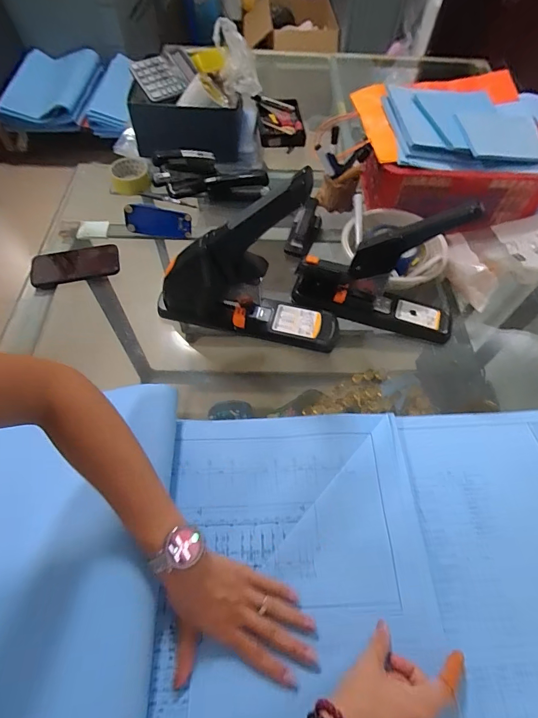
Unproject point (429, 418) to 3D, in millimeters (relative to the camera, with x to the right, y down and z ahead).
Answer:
(252, 93, 594)

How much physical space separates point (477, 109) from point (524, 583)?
2.883ft

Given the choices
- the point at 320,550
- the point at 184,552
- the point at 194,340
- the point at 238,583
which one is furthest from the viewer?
the point at 194,340

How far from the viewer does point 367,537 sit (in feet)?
1.612

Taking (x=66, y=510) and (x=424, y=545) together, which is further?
(x=424, y=545)

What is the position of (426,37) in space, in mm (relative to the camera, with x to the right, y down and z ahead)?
(867, -1764, 2084)

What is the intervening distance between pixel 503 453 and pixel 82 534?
560 millimetres

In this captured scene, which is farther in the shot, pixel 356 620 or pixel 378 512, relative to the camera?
pixel 378 512

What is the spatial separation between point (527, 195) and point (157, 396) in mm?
815

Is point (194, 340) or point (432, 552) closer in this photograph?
point (432, 552)

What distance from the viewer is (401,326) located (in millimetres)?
695

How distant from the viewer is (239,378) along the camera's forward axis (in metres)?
1.485

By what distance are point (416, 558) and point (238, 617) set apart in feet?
0.761

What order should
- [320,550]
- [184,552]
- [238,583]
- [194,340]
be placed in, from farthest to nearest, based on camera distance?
1. [194,340]
2. [320,550]
3. [238,583]
4. [184,552]

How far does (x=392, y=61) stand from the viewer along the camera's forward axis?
5.640 ft

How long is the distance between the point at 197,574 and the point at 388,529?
0.821ft

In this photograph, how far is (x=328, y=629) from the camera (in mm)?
439

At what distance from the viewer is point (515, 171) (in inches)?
28.82

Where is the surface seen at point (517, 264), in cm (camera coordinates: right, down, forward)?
(45.9, -17.5, 70.3)

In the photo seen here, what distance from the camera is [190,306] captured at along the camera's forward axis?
683mm

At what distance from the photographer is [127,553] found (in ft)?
1.442

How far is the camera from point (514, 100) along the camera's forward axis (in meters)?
0.837

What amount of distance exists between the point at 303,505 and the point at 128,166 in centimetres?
88.3
